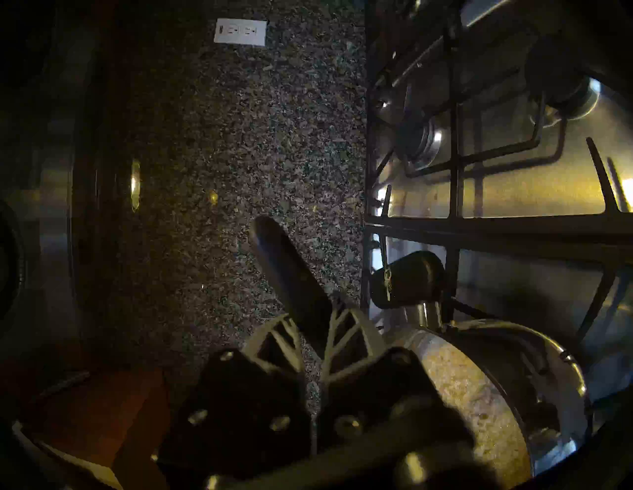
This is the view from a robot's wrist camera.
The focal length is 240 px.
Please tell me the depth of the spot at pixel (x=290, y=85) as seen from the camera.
The spot at pixel (x=290, y=85) appears at a camera distance of 0.495 m.
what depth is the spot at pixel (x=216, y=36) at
Seen from the camera, the spot at pixel (x=216, y=36) lies at a depth of 0.446 m.
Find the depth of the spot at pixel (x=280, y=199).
Relative to the camera, the spot at pixel (x=280, y=199) sits at a depth of 0.512 m.
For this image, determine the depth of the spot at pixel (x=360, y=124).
The spot at pixel (x=360, y=124) has a depth from the camera of 0.538 m.
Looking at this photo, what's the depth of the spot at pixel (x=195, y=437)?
The spot at pixel (x=195, y=437) sits 0.048 m from the camera.
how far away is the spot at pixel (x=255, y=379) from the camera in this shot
The distance between the camera and the spot at pixel (x=255, y=379) comes out to 0.069 m.
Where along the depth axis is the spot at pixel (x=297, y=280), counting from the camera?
The spot at pixel (x=297, y=280) has a depth from the camera of 0.109 m.
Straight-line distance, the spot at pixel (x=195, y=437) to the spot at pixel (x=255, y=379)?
The straight-line distance between the spot at pixel (x=195, y=437) and the spot at pixel (x=255, y=379) is 0.024 m.
